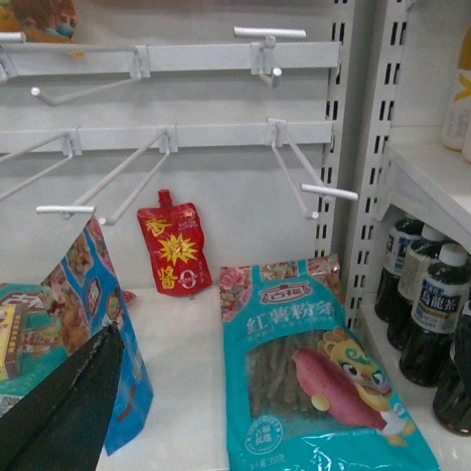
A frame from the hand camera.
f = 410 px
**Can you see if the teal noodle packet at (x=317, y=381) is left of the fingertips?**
no

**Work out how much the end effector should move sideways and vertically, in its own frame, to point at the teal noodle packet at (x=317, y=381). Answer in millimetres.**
right: 68mm, down: 280mm

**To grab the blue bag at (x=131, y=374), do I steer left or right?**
left

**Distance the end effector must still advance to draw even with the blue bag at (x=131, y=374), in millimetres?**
238mm

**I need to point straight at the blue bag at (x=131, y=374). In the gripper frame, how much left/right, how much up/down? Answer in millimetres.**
left: 136mm, down: 271mm

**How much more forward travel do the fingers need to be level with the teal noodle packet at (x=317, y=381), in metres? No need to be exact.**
0.23m

